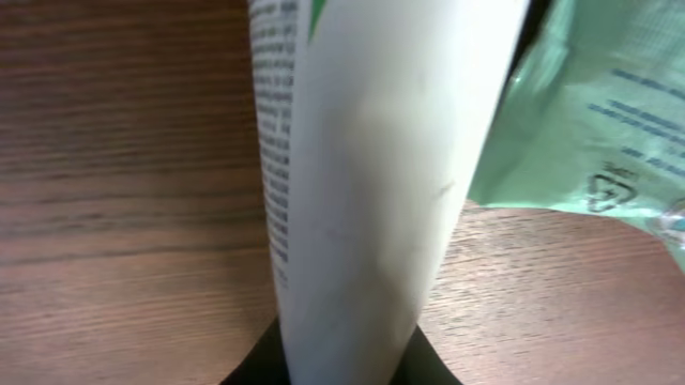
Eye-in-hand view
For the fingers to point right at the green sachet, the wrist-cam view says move up.
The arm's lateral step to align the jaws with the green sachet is 0.059 m right.
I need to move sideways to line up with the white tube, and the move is 0.007 m right.
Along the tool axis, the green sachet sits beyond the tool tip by 0.008 m.
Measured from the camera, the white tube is 0.053 m away.
